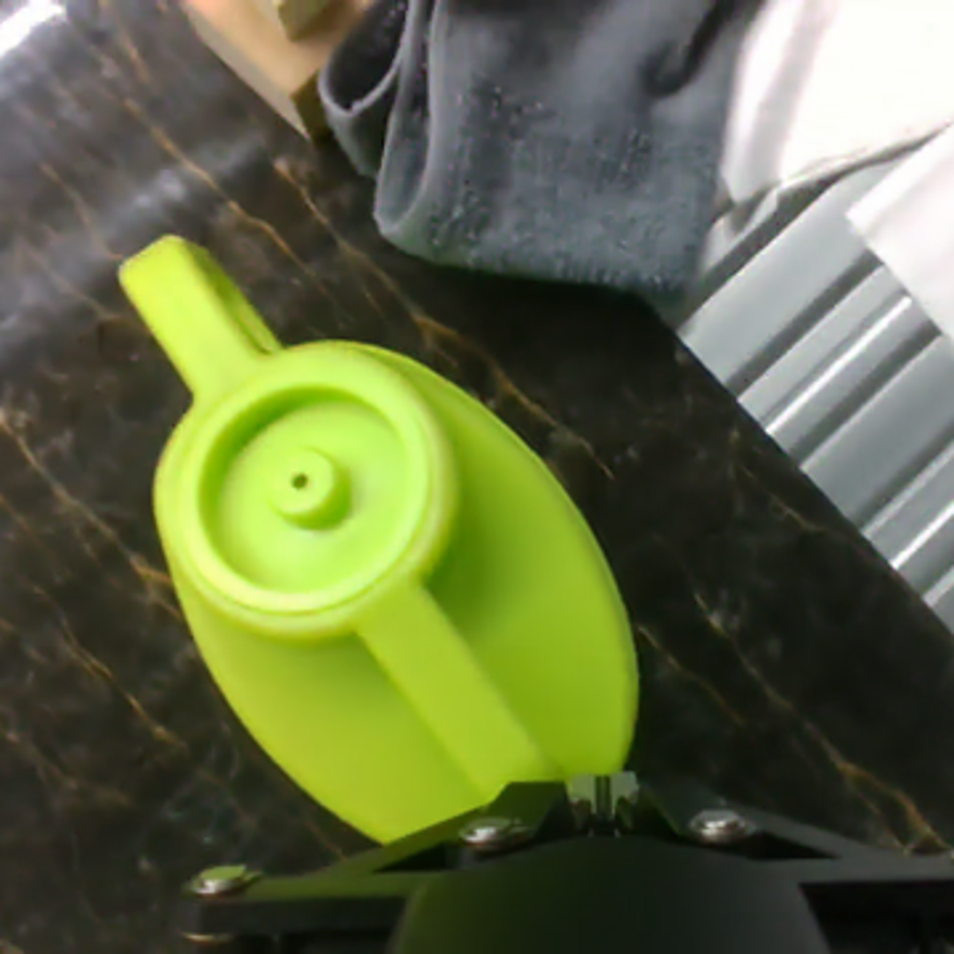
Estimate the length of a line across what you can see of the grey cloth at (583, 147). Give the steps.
Real span ~ 14.9 cm
Endpoints: (343, 147), (719, 147)
Span in pixels = 719 - 343 = 376 px
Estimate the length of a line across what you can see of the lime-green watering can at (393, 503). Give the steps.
Real span ~ 10.7 cm
Endpoints: (170, 572), (537, 459)
Span in pixels = sqrt((537 - 170)**2 + (572 - 459)**2) = 384 px
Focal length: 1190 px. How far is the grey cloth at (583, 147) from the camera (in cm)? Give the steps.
Depth = focal length * real span / span in pixels = 1190 * 14.9 / 376 = 47.2 cm
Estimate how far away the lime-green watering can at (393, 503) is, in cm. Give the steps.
Depth = focal length * real span / span in pixels = 1190 * 10.7 / 384 = 33.2 cm
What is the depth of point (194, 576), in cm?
31.9
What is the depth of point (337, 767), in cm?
34.2
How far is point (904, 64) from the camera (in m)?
0.514
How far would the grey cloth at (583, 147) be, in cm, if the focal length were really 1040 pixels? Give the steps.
Depth = focal length * real span / span in pixels = 1040 * 14.9 / 376 = 41.2 cm
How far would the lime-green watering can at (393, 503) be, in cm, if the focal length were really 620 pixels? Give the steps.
Depth = focal length * real span / span in pixels = 620 * 10.7 / 384 = 17.3 cm
